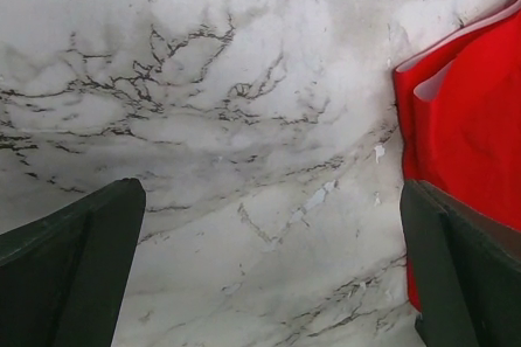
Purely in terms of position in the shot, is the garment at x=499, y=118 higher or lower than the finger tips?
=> The garment at x=499, y=118 is higher in the shot.
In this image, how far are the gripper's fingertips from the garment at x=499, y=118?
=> 173 mm from the fingertips.
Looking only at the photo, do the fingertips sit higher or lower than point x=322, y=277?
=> The fingertips are higher in the photo.
